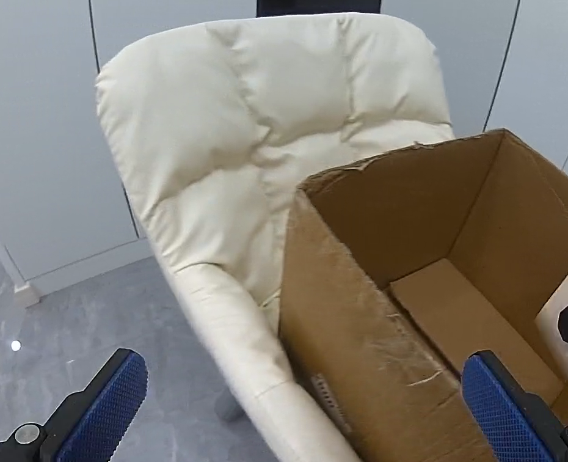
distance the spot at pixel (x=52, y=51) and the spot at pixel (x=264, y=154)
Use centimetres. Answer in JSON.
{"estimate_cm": 55.0}
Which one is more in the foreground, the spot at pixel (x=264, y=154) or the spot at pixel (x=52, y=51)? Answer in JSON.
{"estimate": "spot at pixel (x=264, y=154)"}
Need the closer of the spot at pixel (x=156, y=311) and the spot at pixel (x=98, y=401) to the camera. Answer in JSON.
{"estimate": "spot at pixel (x=98, y=401)"}
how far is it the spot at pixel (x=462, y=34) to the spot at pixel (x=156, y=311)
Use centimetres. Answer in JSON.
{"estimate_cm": 133.0}
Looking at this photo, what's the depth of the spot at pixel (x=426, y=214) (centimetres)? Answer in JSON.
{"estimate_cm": 38.7}
